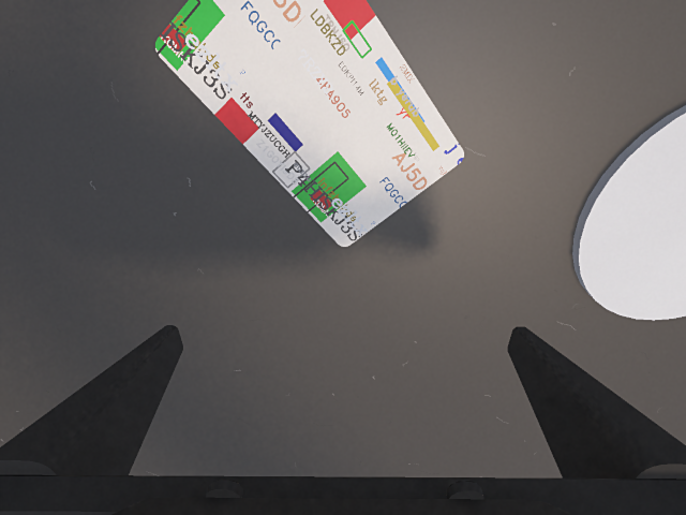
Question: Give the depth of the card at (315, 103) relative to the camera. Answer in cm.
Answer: 10.8 centimeters

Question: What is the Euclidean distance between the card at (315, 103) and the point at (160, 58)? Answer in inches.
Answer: 1.8 inches

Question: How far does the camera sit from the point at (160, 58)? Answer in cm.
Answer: 10.2 centimeters

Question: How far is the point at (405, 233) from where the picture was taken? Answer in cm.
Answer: 13.2 centimeters

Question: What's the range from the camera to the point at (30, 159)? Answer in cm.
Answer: 11.5 centimeters

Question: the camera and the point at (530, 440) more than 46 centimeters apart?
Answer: nope

